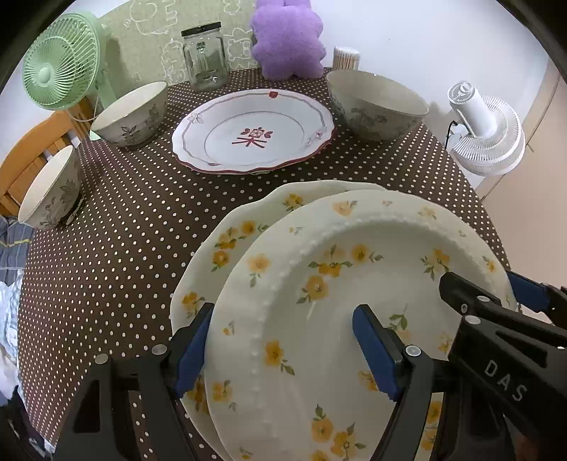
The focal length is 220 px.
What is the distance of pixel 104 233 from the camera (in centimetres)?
17.4

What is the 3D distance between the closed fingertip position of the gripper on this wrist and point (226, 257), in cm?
4.7

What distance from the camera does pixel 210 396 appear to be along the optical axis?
77 millimetres

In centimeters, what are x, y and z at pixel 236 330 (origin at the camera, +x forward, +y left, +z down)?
(9.2, 2.2, 3.8)

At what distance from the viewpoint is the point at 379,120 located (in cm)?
17.3

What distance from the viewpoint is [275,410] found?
0.269ft

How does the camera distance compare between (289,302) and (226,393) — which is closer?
(226,393)

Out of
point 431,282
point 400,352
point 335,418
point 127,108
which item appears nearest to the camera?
point 400,352

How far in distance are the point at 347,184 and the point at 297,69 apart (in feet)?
1.06

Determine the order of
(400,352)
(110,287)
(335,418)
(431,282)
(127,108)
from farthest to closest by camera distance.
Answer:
1. (127,108)
2. (110,287)
3. (431,282)
4. (335,418)
5. (400,352)

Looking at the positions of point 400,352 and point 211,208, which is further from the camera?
point 211,208

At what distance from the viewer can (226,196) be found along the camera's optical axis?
7.54 inches

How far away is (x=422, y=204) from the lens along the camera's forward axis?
0.415ft

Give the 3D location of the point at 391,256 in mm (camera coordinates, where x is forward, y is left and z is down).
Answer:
(129, -68, 6)

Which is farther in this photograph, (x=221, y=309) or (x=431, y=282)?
(x=431, y=282)

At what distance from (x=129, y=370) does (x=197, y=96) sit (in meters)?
0.42

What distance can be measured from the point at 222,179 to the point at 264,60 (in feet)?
0.94

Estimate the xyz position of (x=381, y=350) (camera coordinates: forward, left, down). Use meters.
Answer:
(0.076, -0.039, 0.043)

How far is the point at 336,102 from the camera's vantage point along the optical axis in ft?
0.63

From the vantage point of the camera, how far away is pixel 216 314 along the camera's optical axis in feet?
0.31

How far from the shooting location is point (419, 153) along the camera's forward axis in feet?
0.77

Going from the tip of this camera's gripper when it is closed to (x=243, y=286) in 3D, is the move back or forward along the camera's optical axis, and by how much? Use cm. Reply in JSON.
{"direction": "back", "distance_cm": 2.8}

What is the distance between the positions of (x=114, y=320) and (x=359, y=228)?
0.20 m

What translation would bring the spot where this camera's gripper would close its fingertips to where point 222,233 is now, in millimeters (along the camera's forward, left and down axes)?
(4, 40, -43)

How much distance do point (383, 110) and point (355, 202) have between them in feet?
0.38

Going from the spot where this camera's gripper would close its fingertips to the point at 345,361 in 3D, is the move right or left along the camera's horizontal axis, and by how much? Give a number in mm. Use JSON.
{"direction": "right", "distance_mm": 36}
